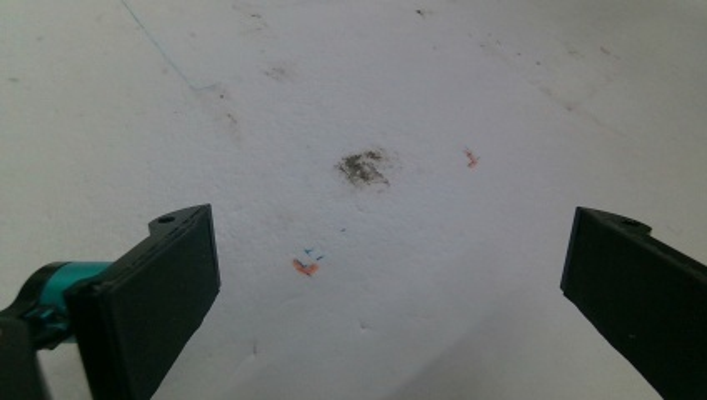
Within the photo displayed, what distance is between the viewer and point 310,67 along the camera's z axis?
195 millimetres

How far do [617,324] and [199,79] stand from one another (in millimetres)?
184

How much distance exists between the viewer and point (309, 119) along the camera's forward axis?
0.171m

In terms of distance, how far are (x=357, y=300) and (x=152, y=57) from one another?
0.508 feet

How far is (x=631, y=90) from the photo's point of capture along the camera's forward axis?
0.809ft

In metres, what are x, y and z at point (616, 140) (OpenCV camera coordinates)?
(0.154, -0.034, 0.209)

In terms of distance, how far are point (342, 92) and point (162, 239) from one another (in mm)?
136

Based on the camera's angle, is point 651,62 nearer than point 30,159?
No

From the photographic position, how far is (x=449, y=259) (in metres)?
0.141

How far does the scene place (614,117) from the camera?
0.222 meters

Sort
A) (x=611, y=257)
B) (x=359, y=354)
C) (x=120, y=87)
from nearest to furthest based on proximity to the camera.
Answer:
(x=611, y=257) < (x=359, y=354) < (x=120, y=87)

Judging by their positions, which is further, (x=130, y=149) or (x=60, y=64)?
(x=60, y=64)

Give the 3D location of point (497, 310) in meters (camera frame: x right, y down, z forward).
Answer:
(0.053, 0.041, 0.131)

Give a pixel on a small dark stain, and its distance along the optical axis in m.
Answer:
(362, 167), 0.159 m

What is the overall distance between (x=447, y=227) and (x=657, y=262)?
0.271ft

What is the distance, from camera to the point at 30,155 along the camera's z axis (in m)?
0.134

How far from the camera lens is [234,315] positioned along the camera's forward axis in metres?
0.114

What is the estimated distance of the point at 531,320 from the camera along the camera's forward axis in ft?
0.432

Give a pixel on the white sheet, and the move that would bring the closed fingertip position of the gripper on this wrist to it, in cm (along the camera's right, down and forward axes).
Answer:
[401, 75], offset (1.7, -7.7, 9.3)
